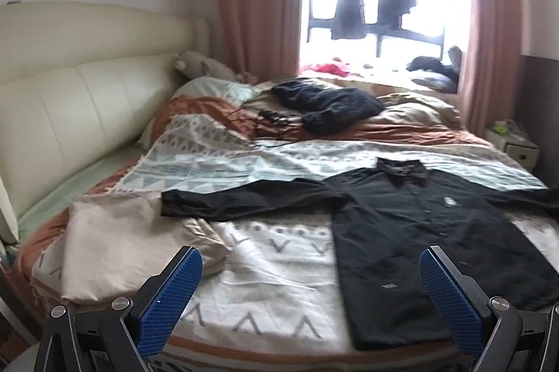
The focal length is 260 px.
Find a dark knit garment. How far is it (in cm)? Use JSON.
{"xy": [329, 111], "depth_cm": 112.0}
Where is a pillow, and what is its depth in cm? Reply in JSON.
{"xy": [206, 86], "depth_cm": 119.0}
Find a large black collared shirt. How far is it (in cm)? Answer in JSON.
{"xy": [392, 209], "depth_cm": 60.9}
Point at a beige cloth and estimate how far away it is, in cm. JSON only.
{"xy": [119, 241], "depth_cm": 39.7}
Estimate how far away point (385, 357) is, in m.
0.272
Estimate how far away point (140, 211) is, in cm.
49.5
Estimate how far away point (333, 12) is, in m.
1.929
